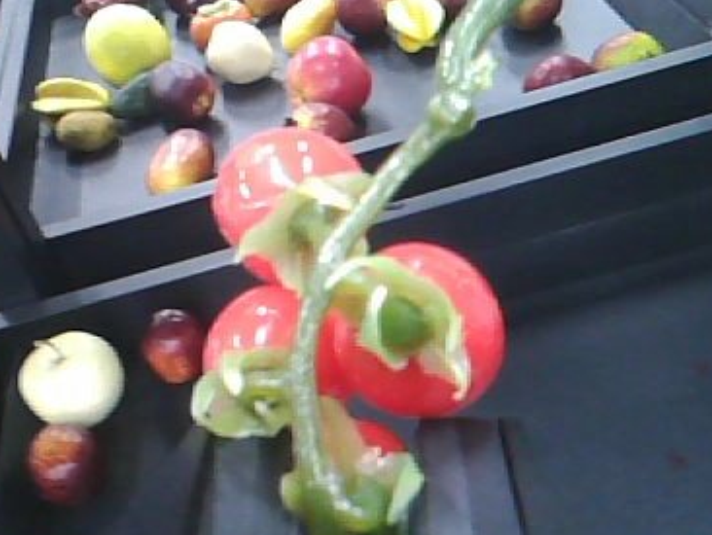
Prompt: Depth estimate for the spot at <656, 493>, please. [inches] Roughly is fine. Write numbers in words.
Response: twenty-seven inches

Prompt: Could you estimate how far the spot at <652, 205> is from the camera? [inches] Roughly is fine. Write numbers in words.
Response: thirty-seven inches

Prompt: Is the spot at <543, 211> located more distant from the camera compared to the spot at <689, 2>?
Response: nope

